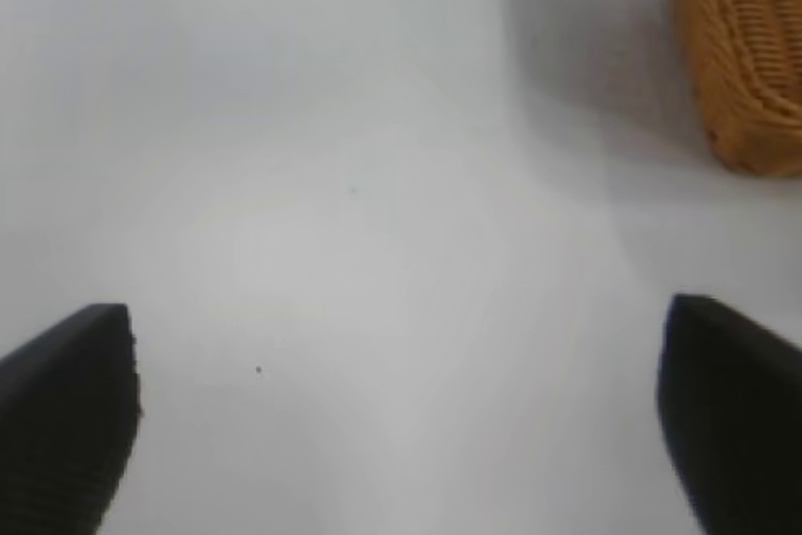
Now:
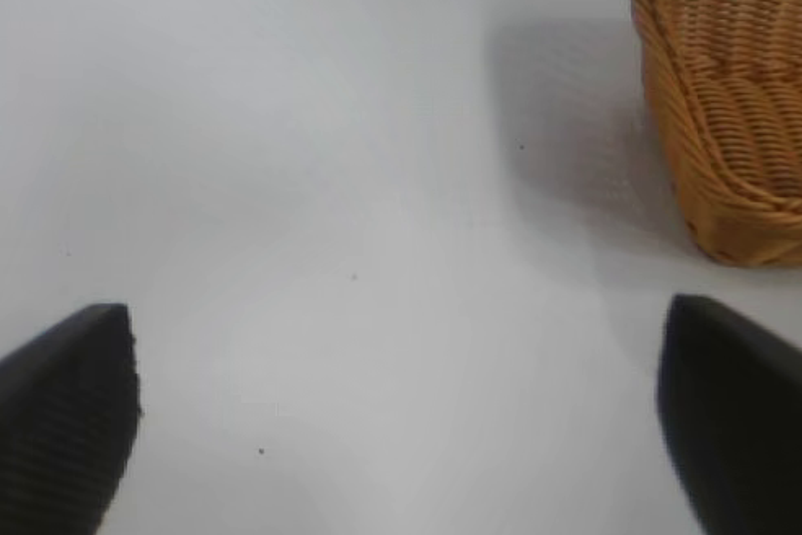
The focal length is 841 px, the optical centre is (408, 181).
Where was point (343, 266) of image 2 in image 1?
[339, 174]
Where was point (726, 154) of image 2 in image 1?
[752, 53]
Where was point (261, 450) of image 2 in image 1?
[258, 369]
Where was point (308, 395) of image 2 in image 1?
[304, 312]
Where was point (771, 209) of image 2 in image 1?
out of view
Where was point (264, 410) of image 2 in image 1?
[258, 327]
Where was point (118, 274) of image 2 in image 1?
[99, 181]
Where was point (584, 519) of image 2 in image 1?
[586, 441]
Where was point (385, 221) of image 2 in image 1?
[384, 124]
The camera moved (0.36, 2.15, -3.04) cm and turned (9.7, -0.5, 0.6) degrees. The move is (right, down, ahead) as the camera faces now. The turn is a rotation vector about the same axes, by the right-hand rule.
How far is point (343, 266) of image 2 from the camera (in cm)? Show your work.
Match in image 1: (339, 174)
Lens distortion: small
Corrected for the turn = (339, 174) rotated by (-9.7, 0.5, -0.6) degrees = (346, 318)
Disparity in y = 318 - 266 = 52 px
Pixels from centre = 318 - 181 = 137 px
Depth = (focal length * move down - pixels from centre * move ahead) / disparity = (841 * 2.15 - 137 * (-3.04)) / 52 = (1808.15 - (-416.48)) / 52 = 2224.63 / 52 = 42.8 cm
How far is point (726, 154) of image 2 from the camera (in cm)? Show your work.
Match in image 1: (752, 53)
Lens distortion: small
Corrected for the turn = (752, 53) rotated by (-9.7, 0.5, -0.6) degrees = (756, 193)
Disparity in y = 193 - 154 = 39 px
Pixels from centre = 193 - 181 = 12 px
Depth = (focal length * move down - pixels from centre * move ahead) / disparity = (841 * 2.15 - 12 * (-3.04)) / 39 = (1808.15 - (-36.48)) / 39 = 1844.63 / 39 = 47.3 cm
